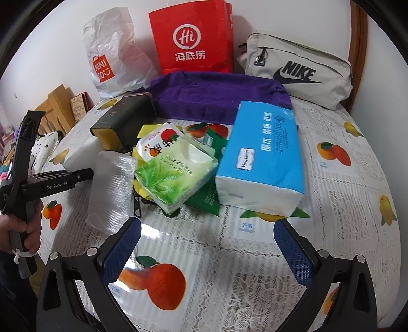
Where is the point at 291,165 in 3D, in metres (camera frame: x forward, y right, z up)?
(0.140, 0.084, 0.008)

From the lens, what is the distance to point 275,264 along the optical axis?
0.438ft

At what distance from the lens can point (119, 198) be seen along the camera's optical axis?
0.539ft

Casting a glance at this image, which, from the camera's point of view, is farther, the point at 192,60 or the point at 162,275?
the point at 192,60

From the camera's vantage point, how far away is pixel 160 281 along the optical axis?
131 mm

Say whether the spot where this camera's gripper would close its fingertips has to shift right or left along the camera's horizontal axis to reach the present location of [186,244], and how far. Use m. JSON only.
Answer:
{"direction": "left", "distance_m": 0.023}

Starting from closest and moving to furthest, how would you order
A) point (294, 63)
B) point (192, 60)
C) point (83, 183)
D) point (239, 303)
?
point (239, 303) < point (83, 183) < point (294, 63) < point (192, 60)

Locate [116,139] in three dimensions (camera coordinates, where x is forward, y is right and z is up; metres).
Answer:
(0.225, -0.149, 0.057)

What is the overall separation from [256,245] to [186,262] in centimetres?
7.6

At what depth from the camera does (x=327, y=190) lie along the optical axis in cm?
17.9

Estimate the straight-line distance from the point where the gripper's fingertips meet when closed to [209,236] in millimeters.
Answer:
44

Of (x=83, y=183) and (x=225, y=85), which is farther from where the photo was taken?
(x=225, y=85)

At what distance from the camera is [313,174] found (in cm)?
19.7

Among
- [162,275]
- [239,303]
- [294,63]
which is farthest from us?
[294,63]

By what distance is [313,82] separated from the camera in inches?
11.63

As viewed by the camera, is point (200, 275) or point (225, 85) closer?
point (200, 275)

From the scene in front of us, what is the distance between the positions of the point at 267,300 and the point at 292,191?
0.370 ft

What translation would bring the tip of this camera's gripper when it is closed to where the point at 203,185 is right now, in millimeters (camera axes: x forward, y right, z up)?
(32, -5, 24)

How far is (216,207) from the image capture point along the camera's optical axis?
179mm

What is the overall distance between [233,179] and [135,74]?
1.577 ft

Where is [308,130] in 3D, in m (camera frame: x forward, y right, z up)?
(0.261, 0.205, 0.088)

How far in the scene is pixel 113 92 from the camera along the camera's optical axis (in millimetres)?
428

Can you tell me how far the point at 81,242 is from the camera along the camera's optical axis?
15.3 cm

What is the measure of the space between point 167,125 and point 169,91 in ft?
0.868

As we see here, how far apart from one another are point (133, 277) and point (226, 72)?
0.510 metres

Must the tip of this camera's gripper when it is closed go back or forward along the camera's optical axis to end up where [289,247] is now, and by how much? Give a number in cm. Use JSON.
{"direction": "back", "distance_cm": 5.1}

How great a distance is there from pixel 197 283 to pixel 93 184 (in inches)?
7.20
